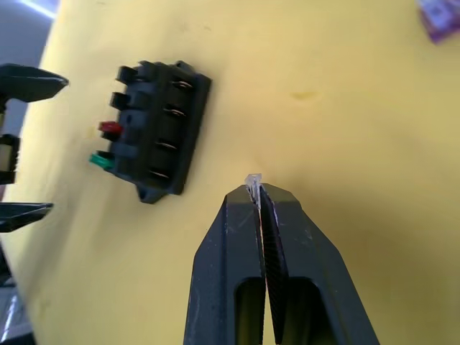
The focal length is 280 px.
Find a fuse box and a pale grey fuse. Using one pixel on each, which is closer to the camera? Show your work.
Fuse box: pixel (158, 129), depth ≈ 14.4 cm
Pale grey fuse: pixel (253, 182), depth ≈ 10.6 cm
Compare the depths: 10.6 < 14.4
Answer: pale grey fuse
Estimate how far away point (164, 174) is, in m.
0.15
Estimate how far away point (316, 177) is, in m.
0.10
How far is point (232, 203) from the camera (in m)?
0.08
